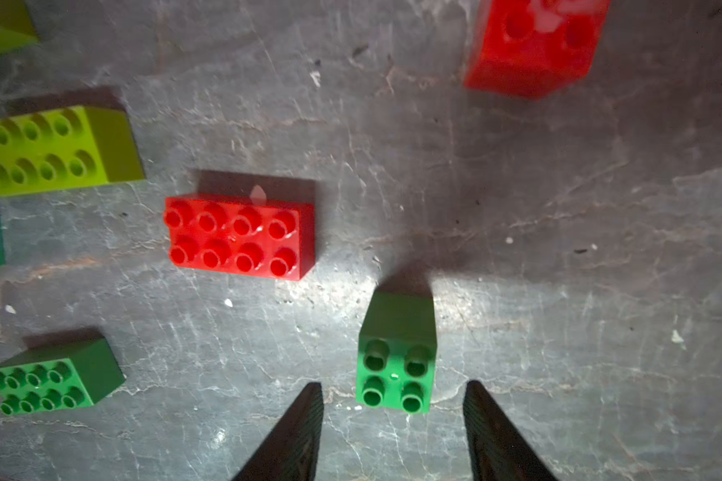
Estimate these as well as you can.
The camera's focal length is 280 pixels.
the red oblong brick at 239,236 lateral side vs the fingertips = left
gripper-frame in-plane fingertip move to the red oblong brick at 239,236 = left: 68 mm, up: 35 mm
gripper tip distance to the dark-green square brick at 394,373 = 20 mm
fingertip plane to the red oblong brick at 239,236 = 48 mm
